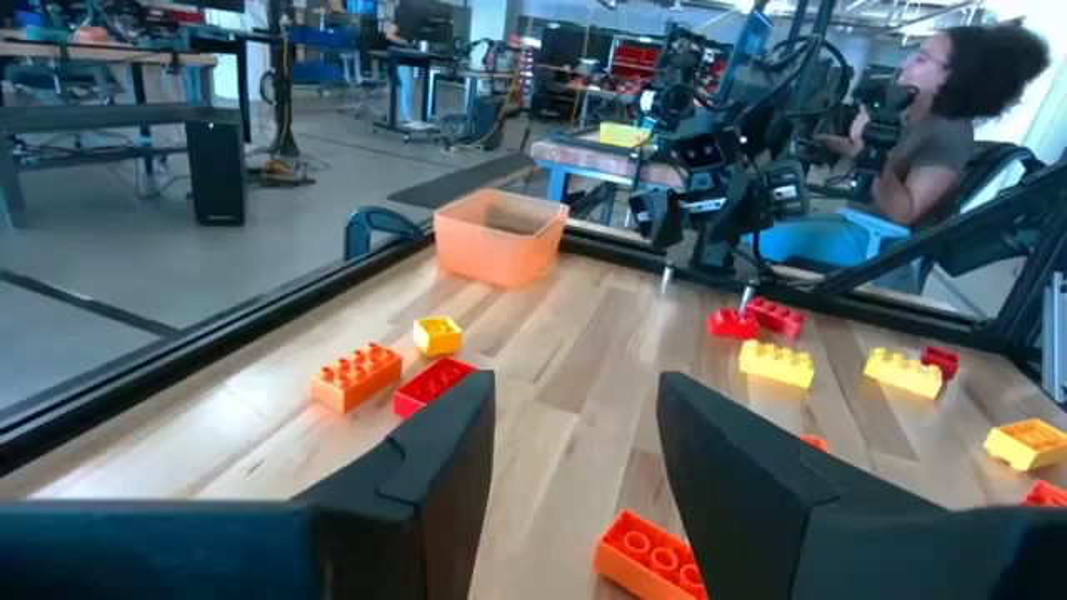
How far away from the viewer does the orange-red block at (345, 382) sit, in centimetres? 38.1 centimetres
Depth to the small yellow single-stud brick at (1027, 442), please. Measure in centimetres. 43.0 centimetres
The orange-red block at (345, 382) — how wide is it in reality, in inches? 1.3 inches
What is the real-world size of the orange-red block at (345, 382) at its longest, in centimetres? 6.9 centimetres
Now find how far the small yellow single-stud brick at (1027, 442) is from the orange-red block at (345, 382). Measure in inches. 21.1 inches
